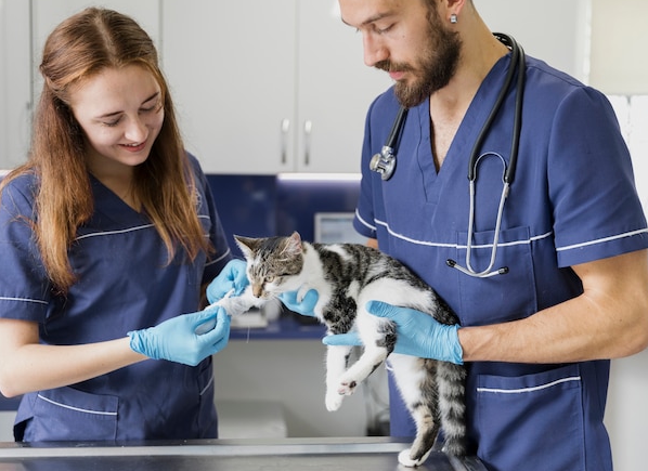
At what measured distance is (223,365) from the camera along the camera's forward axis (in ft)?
11.1

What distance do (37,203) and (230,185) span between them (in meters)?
1.83

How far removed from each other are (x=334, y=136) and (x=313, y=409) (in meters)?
1.21

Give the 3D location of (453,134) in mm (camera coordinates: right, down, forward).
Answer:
(247, -192, 1531)

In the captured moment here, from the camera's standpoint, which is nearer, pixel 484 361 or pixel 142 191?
pixel 484 361

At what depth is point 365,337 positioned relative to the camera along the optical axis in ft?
4.88

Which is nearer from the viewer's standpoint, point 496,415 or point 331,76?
point 496,415

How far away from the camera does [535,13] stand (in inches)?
116

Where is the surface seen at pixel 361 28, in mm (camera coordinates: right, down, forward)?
(66, -366, 1422)

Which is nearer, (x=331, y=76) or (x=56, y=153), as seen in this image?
(x=56, y=153)

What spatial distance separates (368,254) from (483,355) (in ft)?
1.13

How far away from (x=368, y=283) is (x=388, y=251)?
0.14m

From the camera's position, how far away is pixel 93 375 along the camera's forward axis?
4.80 feet

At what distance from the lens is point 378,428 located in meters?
3.34

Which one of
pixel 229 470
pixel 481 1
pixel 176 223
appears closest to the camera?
pixel 229 470

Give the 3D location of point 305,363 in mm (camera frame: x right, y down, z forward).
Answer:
(-81, 545, 3424)

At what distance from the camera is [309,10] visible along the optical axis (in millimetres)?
2907

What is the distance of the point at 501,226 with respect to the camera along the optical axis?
4.55 ft

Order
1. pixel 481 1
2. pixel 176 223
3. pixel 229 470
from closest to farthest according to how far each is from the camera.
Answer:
pixel 229 470 → pixel 176 223 → pixel 481 1

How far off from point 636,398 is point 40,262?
7.30 feet

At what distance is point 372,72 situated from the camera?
9.67 feet

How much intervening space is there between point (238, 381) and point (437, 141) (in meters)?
2.09

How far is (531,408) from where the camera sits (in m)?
1.39
